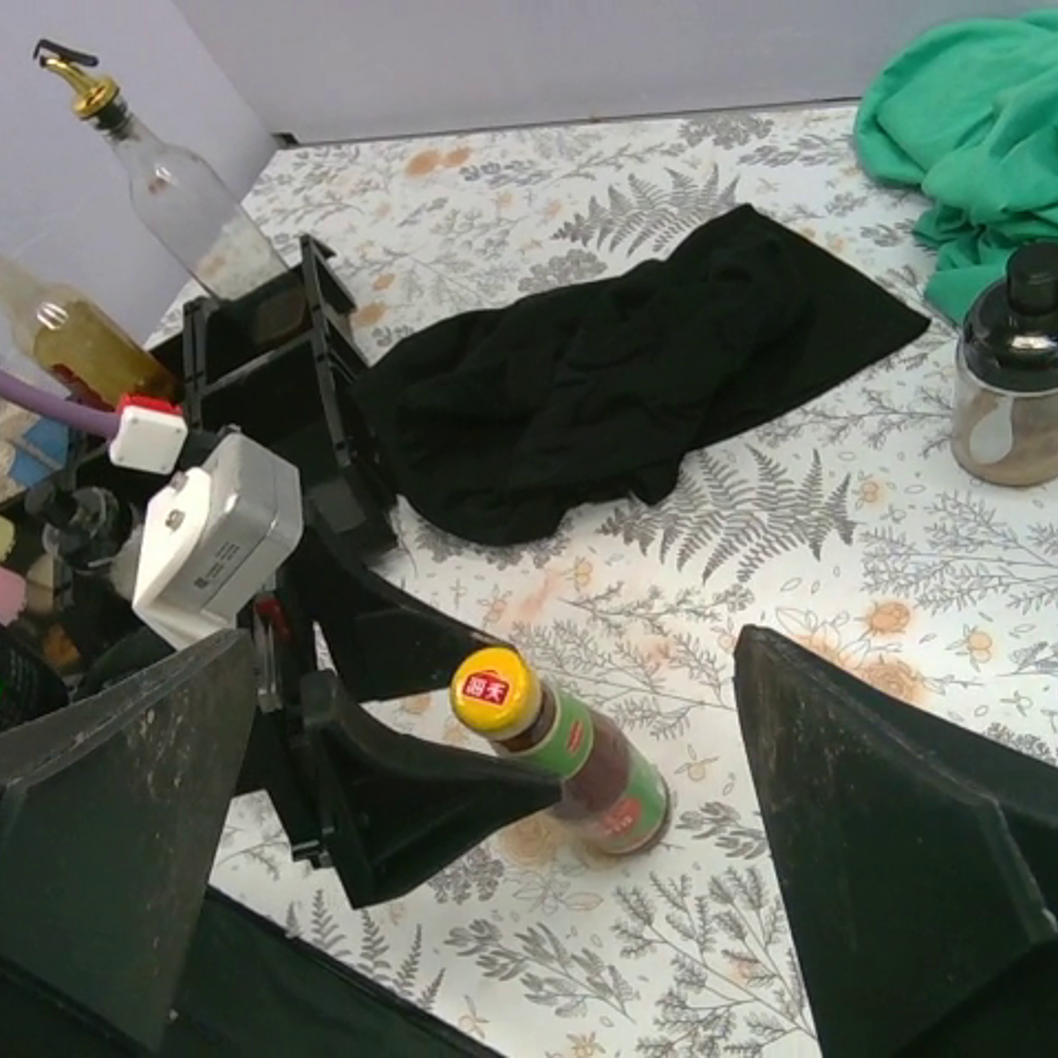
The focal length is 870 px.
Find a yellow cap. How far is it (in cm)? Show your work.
Position in the image: (492, 684)
Edges: (463, 662), (527, 726)
Apparent size = √((527 − 463)² + (726 − 662)²) = 91 px
Real size ≈ 3.4 cm
Distance from the camera = focal length × real size ÷ apparent size = 870 × 3.4 ÷ 91 = 32.5 cm
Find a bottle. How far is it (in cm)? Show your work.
Position in the image: (62, 329)
Edges: (25, 354), (80, 294)
Apparent size = √((80 − 25)² + (354 − 294)²) = 81 px
Real size ≈ 6.1 cm
Distance from the camera = focal length × real size ÷ apparent size = 870 × 6.1 ÷ 81 = 65.5 cm
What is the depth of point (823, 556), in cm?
49.7
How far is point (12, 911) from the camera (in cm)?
7.6
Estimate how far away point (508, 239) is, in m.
0.753
